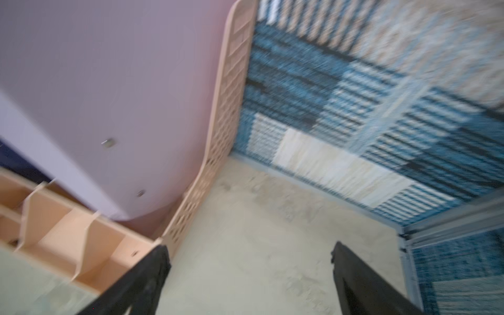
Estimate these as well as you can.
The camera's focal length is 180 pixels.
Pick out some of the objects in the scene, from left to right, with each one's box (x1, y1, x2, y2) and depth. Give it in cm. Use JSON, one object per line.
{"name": "beige plastic organizer", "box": [0, 0, 258, 293], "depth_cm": 23.0}
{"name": "blue woven rug", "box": [234, 0, 504, 225], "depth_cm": 26.7}

